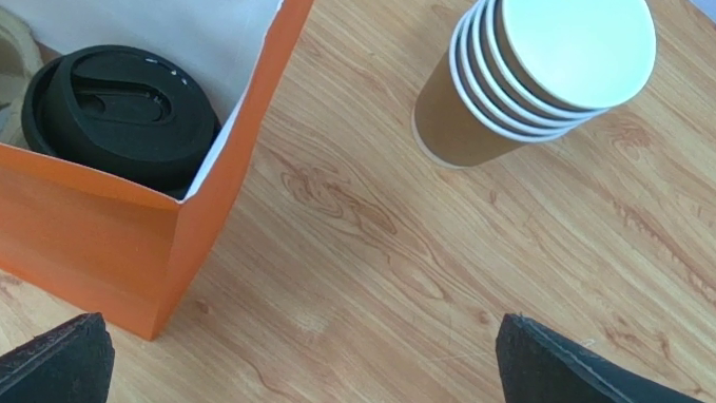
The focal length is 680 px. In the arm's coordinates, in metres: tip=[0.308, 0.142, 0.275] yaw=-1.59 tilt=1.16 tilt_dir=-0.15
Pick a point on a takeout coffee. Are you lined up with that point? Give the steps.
Takeout coffee: at (120, 113)
Going straight down, the gripper lands at: (188, 395)
Gap right in the picture ≈ -0.045 m
Gap up in the picture ≈ 0.111 m
Picture right, in the arm's axes = (cos(yaw), sin(yaw)) = (cos(-1.59), sin(-1.59)) = (-0.019, -1.000)
Picture up, in the arm's axes = (-sin(yaw), cos(yaw)) = (1.000, -0.019)
Move = gap right * picture right + gap up * picture up = -0.045 * (-0.019, -1.000) + 0.111 * (1.000, -0.019) = (0.112, 0.043) m
Goal = tip + move = (0.308, 0.142) + (0.112, 0.043) = (0.420, 0.185) m
Distance to move = sqrt(0.112^2 + 0.043^2) = 0.120 m
Lined up (within 0.02 m)? 0.120 >= 0.02, so no
